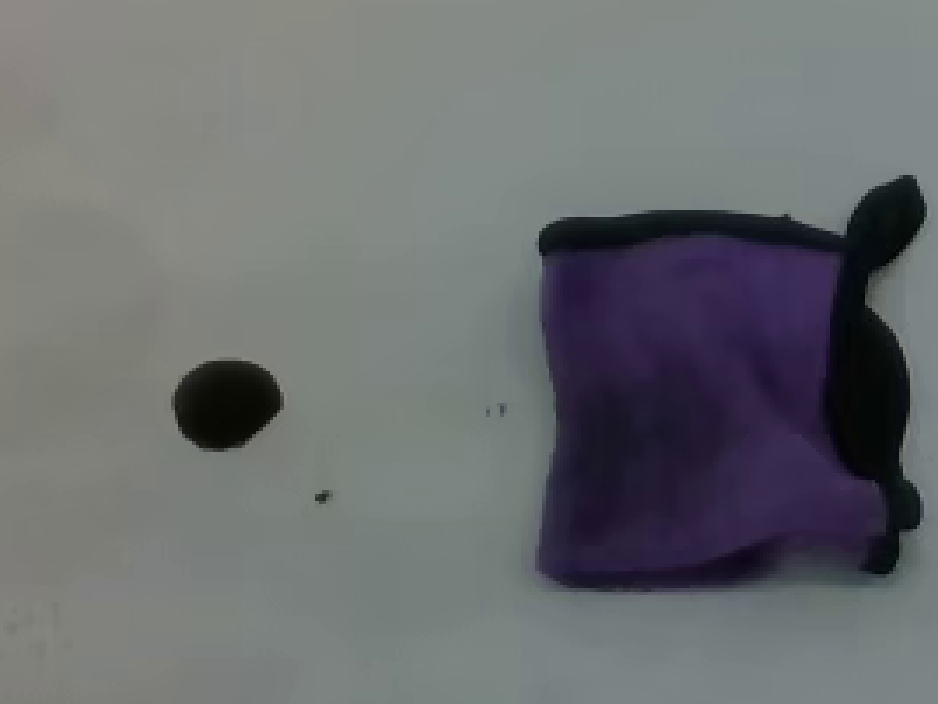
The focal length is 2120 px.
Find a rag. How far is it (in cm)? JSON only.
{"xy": [715, 401], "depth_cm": 57.3}
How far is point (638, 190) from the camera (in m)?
0.635
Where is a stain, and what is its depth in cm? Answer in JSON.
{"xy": [225, 401], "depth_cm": 60.3}
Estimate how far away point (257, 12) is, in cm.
68.4
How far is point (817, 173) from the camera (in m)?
0.634
